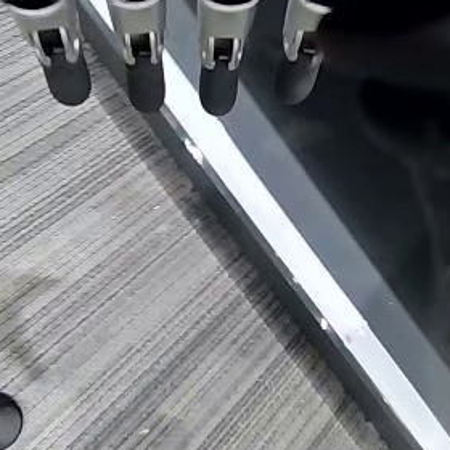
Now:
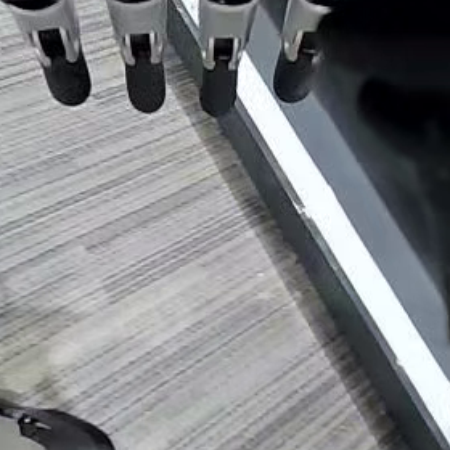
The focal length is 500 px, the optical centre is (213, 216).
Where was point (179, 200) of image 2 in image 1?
[56, 140]
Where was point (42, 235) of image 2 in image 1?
out of view
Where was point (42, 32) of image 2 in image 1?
on the gripper
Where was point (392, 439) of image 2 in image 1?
[298, 342]
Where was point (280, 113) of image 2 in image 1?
hidden
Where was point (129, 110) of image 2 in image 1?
out of view
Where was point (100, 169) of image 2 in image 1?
out of view
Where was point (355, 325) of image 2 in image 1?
[252, 247]
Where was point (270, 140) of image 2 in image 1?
hidden
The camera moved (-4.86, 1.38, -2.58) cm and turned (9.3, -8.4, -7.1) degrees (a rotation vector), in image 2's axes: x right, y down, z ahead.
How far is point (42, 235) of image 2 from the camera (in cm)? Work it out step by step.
In image 1: out of view, so can't triangulate
Depth by eye ≈ 61.6 cm
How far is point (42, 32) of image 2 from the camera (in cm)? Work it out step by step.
In image 1: it moves with the camera, so can't triangulate
Depth by eye ≈ 14.3 cm
